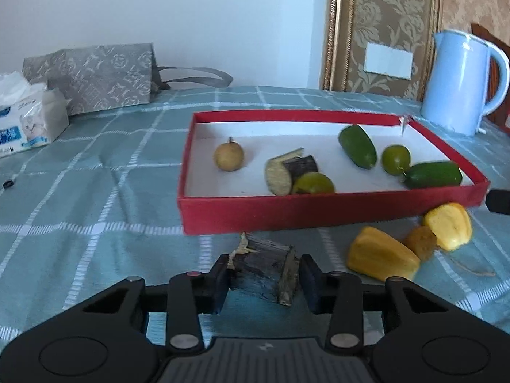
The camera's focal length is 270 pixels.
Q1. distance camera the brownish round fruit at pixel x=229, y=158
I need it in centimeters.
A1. 25.4 cm.

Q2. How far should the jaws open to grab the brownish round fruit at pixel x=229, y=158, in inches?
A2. 1.2 in.

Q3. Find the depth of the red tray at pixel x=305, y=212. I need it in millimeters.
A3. 194 mm.

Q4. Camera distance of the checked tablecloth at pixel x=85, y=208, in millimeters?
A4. 206 mm.

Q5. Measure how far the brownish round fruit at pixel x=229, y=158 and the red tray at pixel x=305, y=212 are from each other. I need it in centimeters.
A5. 9.8 cm.

